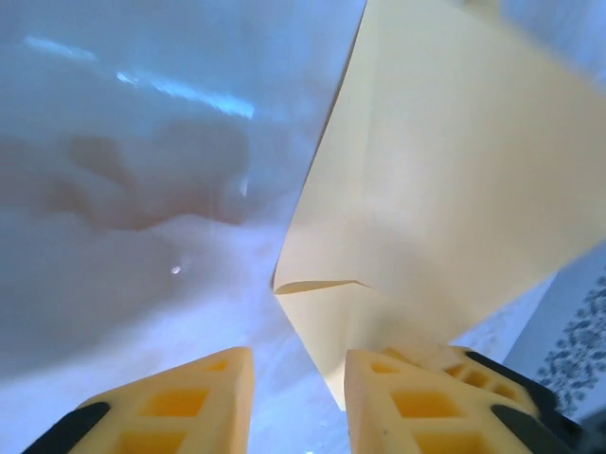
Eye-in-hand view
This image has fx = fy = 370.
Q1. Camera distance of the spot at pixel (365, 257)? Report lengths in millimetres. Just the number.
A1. 151

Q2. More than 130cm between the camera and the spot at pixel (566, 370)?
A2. No.

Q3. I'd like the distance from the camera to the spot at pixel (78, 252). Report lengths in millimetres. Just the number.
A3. 77

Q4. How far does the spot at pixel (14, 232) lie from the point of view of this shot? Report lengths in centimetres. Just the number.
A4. 6.8

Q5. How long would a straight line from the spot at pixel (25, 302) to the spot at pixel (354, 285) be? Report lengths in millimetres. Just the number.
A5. 113

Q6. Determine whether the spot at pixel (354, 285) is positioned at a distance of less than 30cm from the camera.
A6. Yes.

